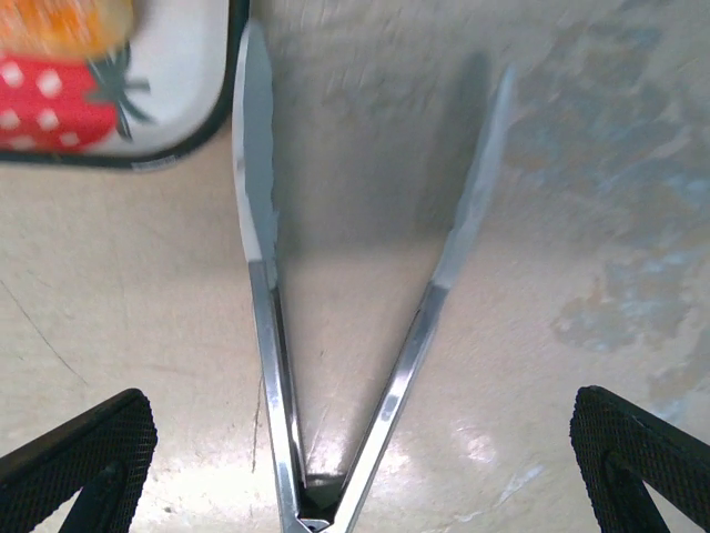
how far should the hand go to the side and up or down to be in front of the strawberry-print tray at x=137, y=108
In m, please. Use signs: + is right and up. Answer: (-0.097, 0.046)
how far should the hand go to the side and up or down to be in front of the long orange loaf
In m, please. Count right and up as positive. Answer: (-0.111, 0.076)
In gripper-forward terms, how far away is the long orange loaf from the tips (m)? Answer: 0.106
